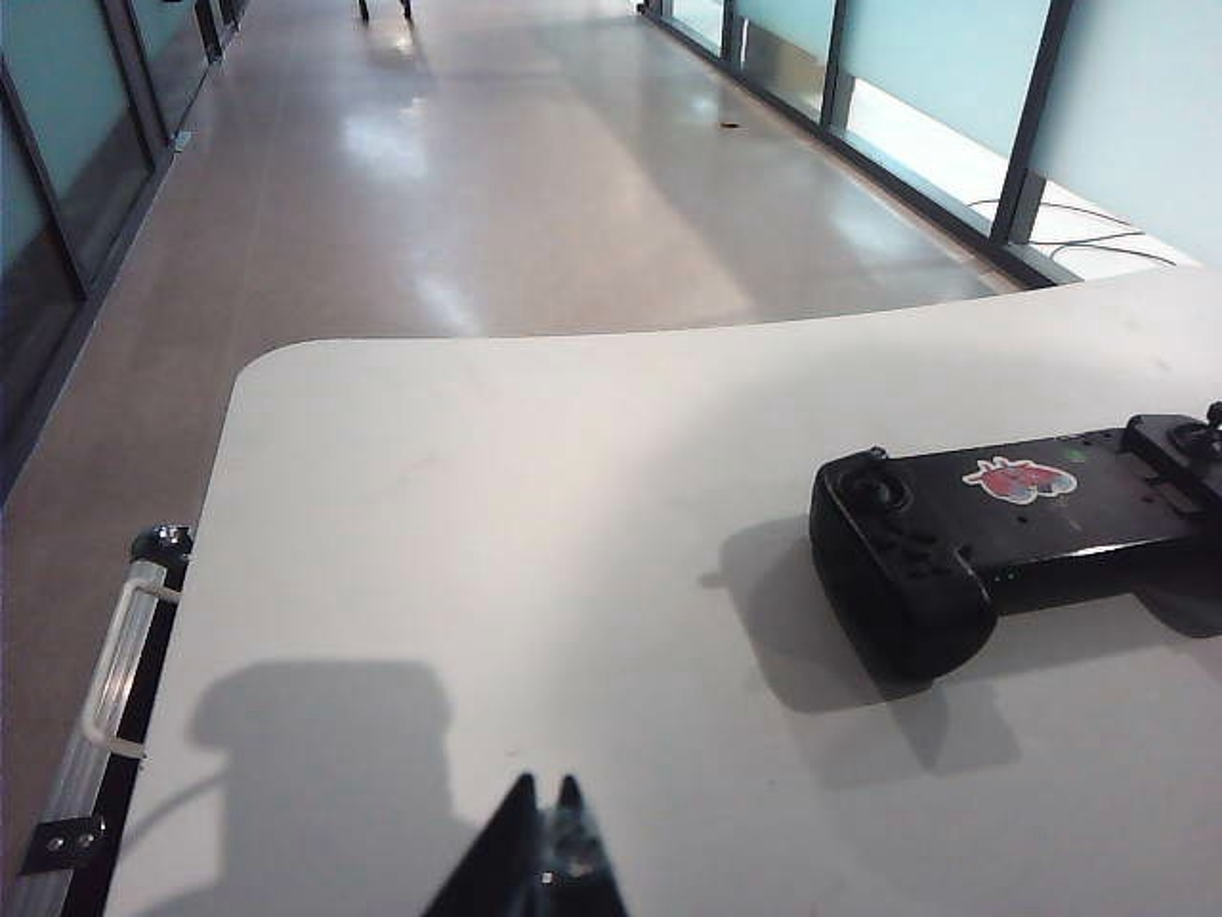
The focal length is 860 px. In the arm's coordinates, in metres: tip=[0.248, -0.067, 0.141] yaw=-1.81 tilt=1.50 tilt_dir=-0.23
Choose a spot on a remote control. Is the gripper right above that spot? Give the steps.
Remote control: pixel (1012, 547)
Spot straight below the gripper: below the picture
Error right in the picture ≈ 0.164 m
Error up in the picture ≈ 0.232 m
Picture right, in the arm's axes = (cos(yaw), sin(yaw)) = (cos(-1.81), sin(-1.81)) = (-0.237, -0.972)
Picture up, in the arm's axes = (-sin(yaw), cos(yaw)) = (0.972, -0.237)
Move = error right · picture right + error up · picture up = 0.164 · (-0.237, -0.972) + 0.232 · (0.972, -0.237) = (0.187, -0.214) m
Target = tip + move = (0.248, -0.067) + (0.187, -0.214) = (0.435, -0.281) m
Length of the move = √(0.187² + (-0.214)²) = 0.284 m
Lined up (within 0.02 m)? 0.284 ≥ 0.02, so no
